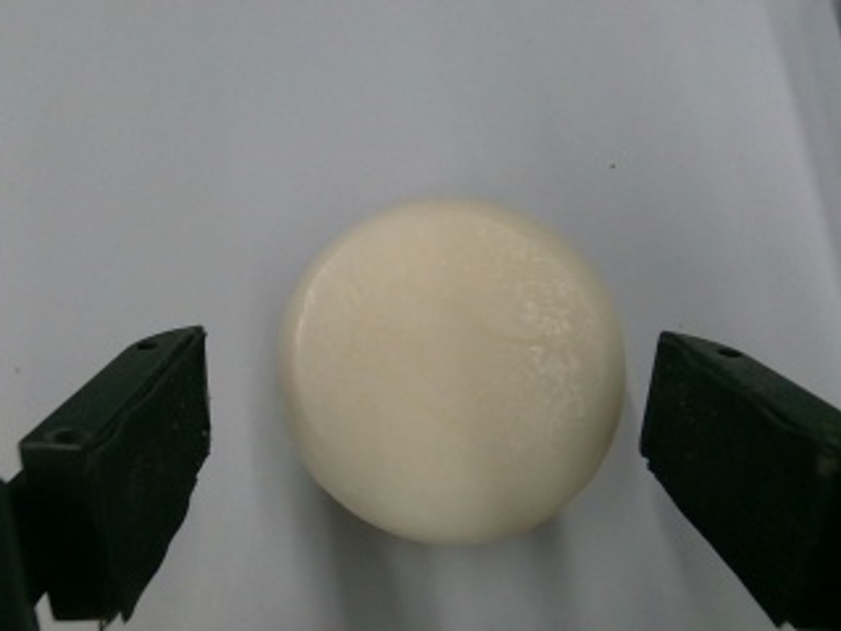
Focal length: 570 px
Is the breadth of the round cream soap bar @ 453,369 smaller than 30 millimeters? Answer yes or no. no
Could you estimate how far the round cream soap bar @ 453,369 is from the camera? about 0.098 meters
